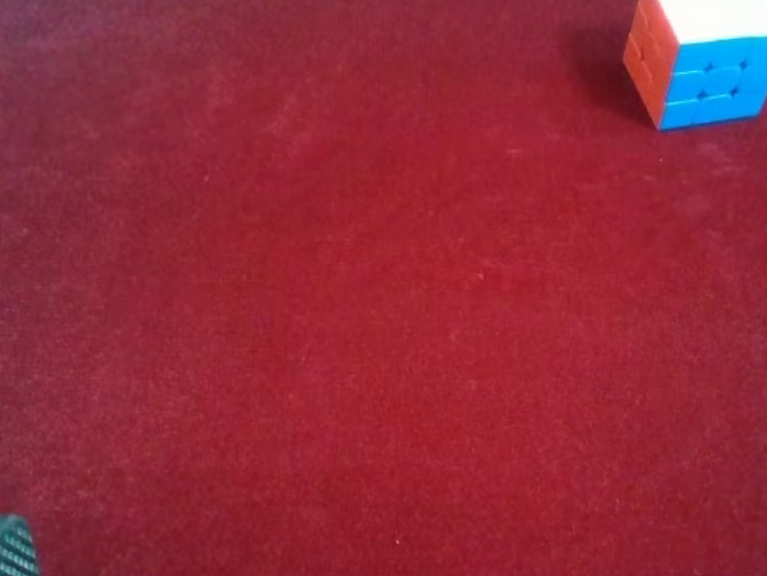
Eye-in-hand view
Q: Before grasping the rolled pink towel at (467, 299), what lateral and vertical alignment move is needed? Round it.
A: I don't see the rolled pink towel anywhere in the frame.
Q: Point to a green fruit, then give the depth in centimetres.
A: I don't see a green fruit.
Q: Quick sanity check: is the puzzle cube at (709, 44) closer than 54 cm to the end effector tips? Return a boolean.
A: True
